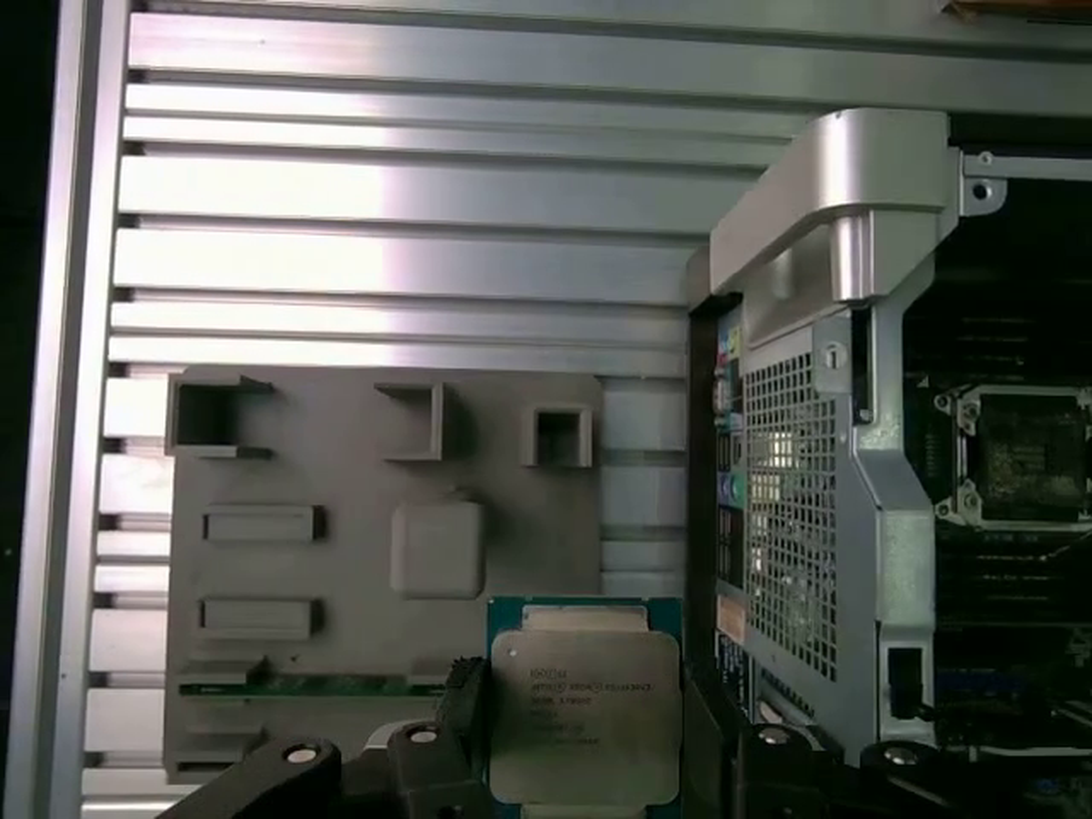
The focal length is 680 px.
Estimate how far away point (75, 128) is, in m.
0.355
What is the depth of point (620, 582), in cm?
35.6
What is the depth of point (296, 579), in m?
0.342
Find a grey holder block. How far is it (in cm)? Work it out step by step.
Position in the image: (555, 439)
Edges: (521, 436), (592, 436)
Size in the image = 592 - 521 = 71 px
True size: about 3.3 cm
Depth = focal length * true size / size in the image = 680 * 3.3 / 71 = 31.6 cm
